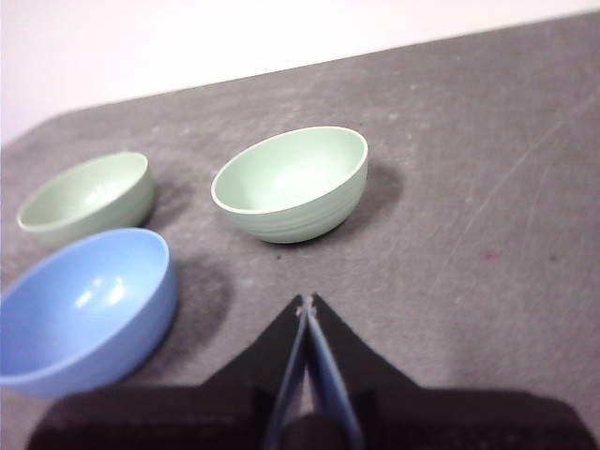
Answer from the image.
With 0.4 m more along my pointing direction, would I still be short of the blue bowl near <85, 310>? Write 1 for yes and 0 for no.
0
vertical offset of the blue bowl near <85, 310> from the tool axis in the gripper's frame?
down 0.121 m
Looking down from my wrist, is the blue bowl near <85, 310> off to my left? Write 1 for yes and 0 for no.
1
